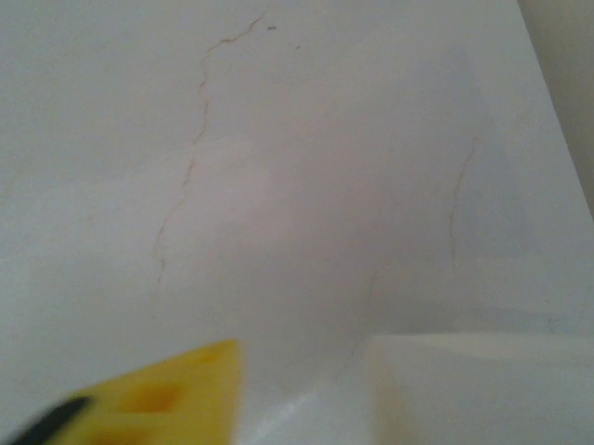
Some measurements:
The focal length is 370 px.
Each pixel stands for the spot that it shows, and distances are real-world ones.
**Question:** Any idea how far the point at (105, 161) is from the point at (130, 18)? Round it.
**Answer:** 4 inches.

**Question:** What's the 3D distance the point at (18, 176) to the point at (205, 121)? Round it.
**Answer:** 4 inches.

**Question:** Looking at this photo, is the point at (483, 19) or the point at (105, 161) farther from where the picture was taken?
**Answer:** The point at (483, 19).

